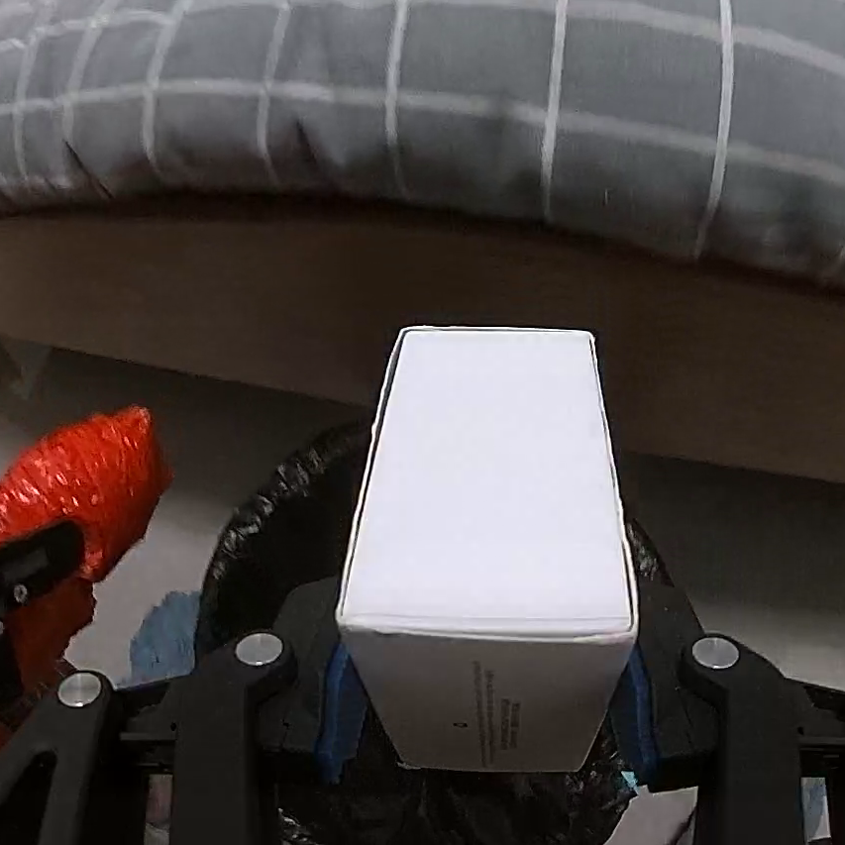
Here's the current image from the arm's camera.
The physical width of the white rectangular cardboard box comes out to 3.9 cm.
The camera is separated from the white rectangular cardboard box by 7.5 cm.
